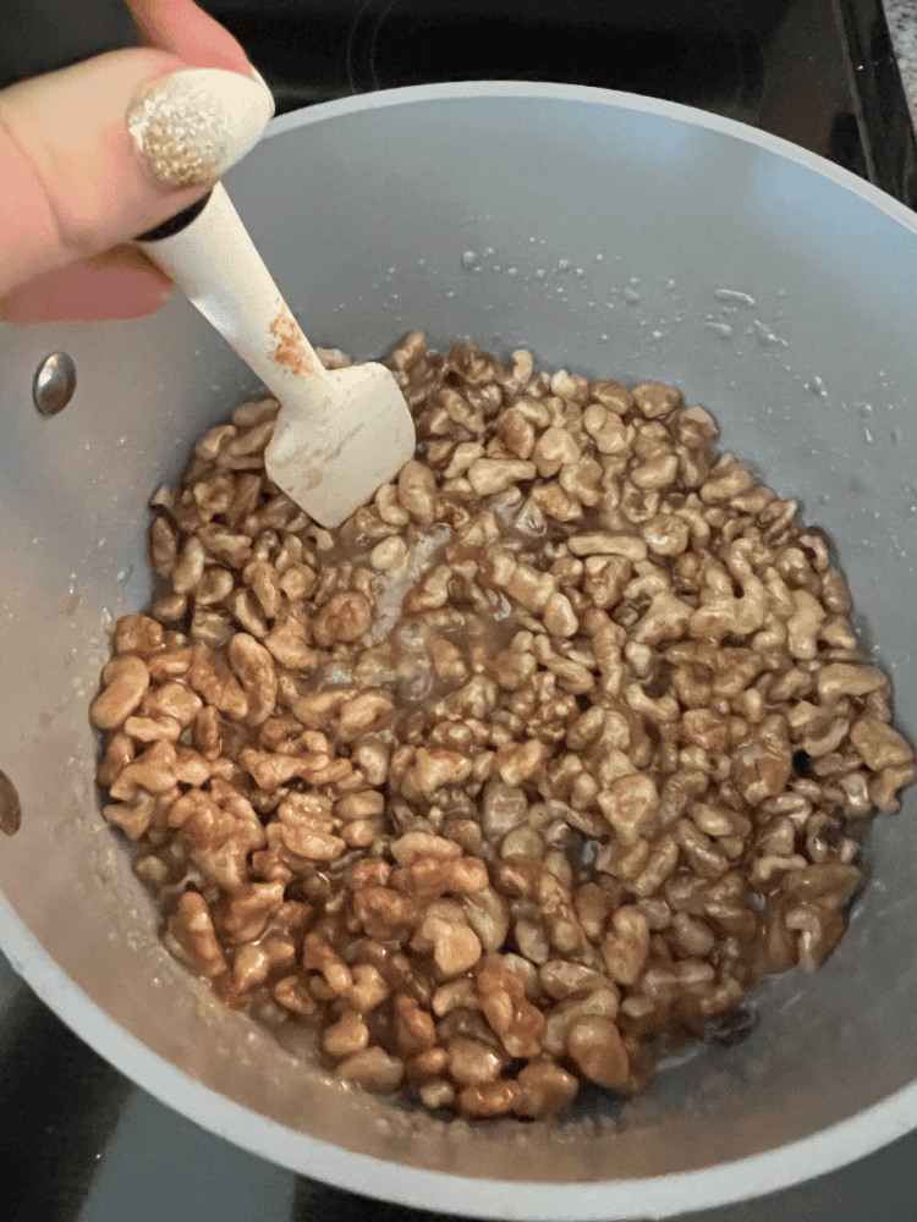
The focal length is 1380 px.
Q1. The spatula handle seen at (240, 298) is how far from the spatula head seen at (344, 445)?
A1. Approx. 7.3cm

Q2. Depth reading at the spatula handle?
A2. Approx. 30.9cm

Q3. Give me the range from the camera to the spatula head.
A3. Approx. 37.5cm

